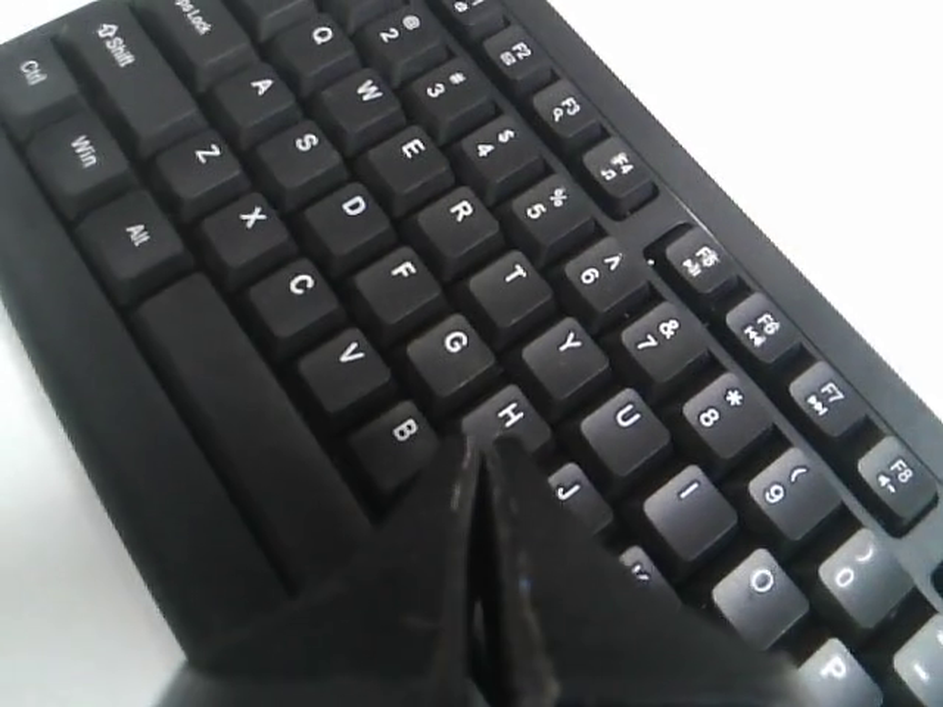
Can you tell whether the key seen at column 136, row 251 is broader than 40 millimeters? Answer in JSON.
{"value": false}
